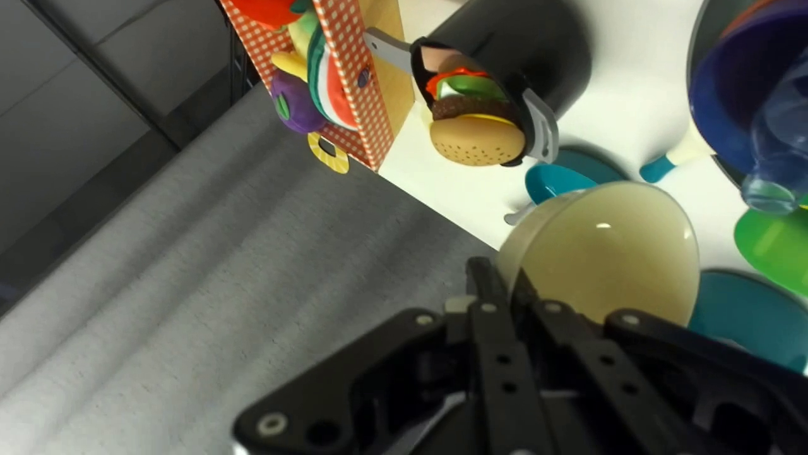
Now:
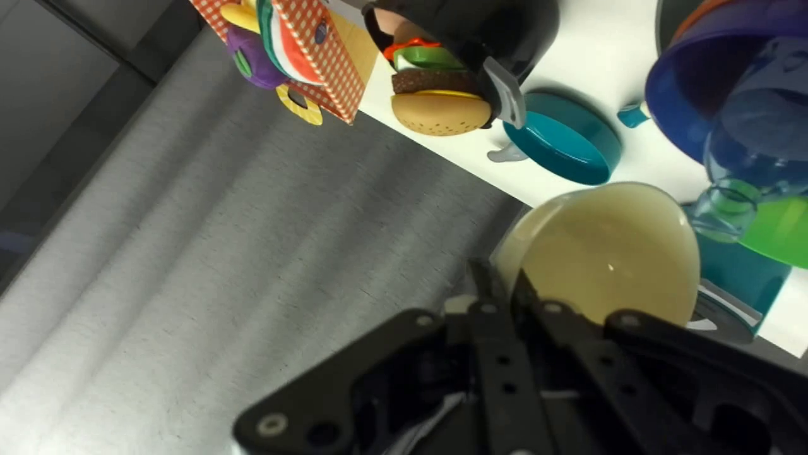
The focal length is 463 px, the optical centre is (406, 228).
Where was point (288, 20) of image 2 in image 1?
[337, 58]
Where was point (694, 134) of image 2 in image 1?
[733, 144]
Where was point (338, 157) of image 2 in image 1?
[349, 226]
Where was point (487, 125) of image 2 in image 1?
[518, 159]
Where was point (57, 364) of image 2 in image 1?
[21, 415]
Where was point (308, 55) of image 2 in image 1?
[349, 96]
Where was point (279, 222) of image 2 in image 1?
[282, 284]
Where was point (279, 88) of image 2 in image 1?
[310, 136]
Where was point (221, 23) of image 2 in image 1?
[268, 71]
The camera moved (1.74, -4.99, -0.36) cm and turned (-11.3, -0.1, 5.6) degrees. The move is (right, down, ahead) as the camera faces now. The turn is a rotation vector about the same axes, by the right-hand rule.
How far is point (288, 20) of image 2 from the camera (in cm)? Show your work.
Match in image 1: (337, 58)
Lens distortion: small
Corrected for the turn = (337, 58) rotated by (11.3, 0.1, -5.6) degrees = (308, -46)
Disparity in y = -46 - 20 = -66 px
Pixels from centre = -46 - 228 = -274 px
Depth = (focal length * move down - pixels from centre * move ahead) / disparity = (463 * (-4.99) - (-274) * (-0.36)) / (-66) = (-2310.37 - 98.64) / (-66) = -2409.01 / (-66) = 36.5 cm
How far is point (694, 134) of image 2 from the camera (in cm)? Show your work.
Match in image 1: (733, 144)
Lens distortion: small
Corrected for the turn = (733, 144) rotated by (11.3, 0.1, -5.6) degrees = (741, 10)
Disparity in y = 10 - 134 = -124 px
Pixels from centre = 10 - 228 = -218 px
Depth = (focal length * move down - pixels from centre * move ahead) / disparity = (463 * (-4.99) - (-218) * (-0.36)) / (-124) = (-2310.37 - 78.48) / (-124) = -2388.85 / (-124) = 19.3 cm
